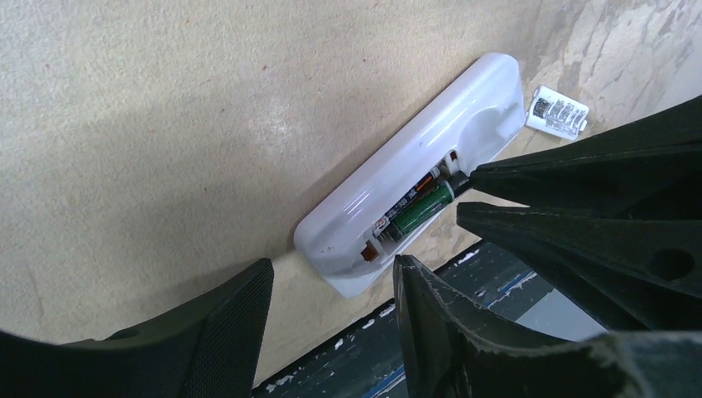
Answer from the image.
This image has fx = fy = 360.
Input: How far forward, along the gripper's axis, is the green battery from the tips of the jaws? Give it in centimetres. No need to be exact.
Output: 2 cm
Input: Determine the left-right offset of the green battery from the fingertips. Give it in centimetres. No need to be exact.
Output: right by 4 cm
